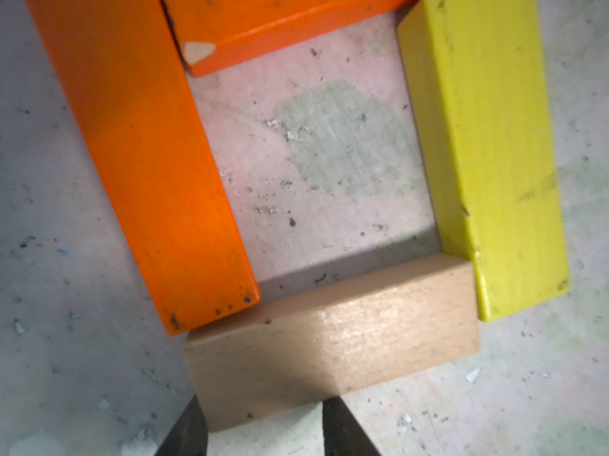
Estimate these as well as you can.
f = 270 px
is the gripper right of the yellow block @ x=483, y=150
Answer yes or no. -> no
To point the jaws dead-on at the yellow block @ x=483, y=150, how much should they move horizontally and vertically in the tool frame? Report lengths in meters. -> right: 0.061m / up: 0.075m
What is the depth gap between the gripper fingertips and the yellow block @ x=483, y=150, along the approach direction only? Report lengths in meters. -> around 0.017m
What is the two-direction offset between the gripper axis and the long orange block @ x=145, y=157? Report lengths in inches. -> left: 1.1in / up: 3.0in
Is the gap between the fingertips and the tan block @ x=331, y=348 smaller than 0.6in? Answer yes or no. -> no
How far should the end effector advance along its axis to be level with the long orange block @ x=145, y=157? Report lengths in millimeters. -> around 6mm
